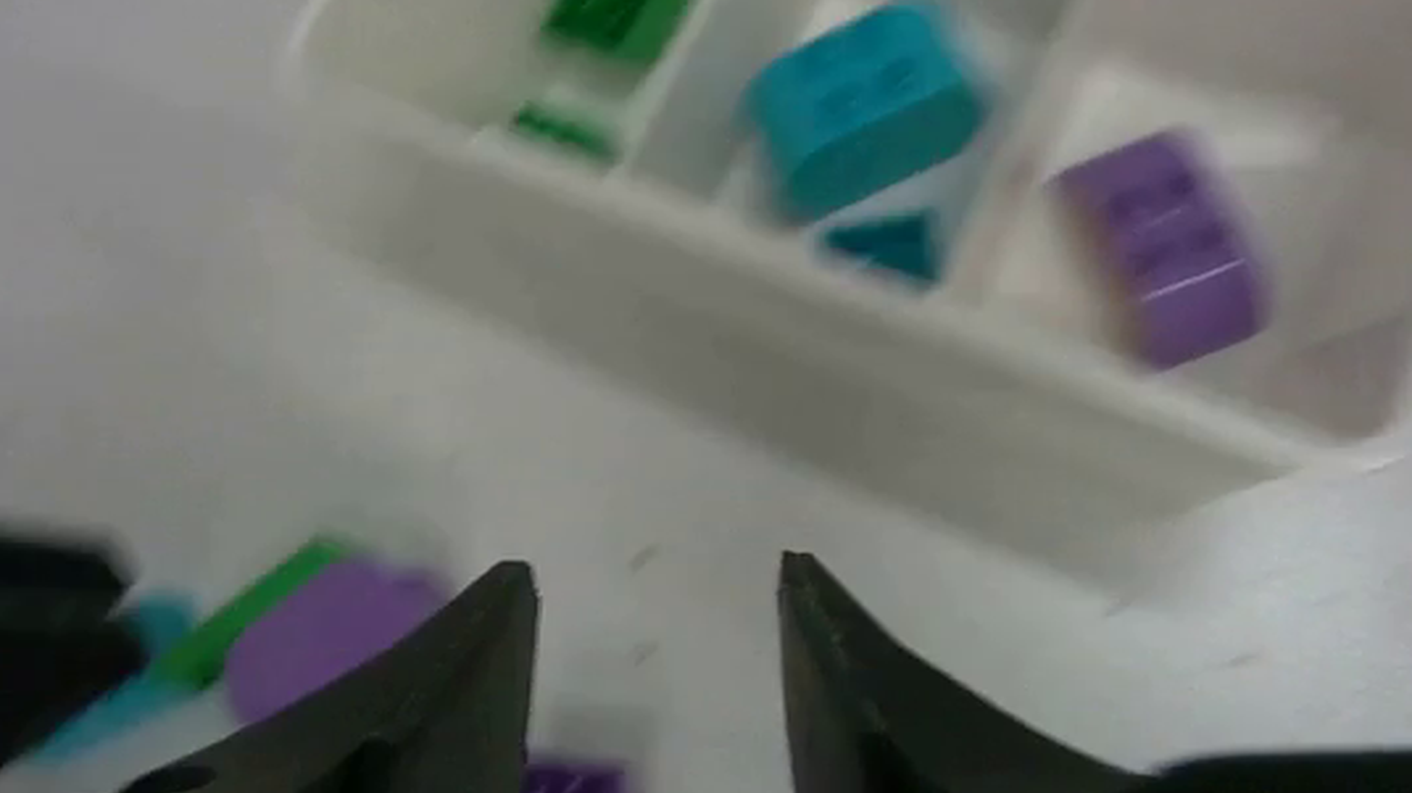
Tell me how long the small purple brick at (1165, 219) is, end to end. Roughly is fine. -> 6 centimeters
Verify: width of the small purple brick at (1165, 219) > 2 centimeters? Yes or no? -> Yes
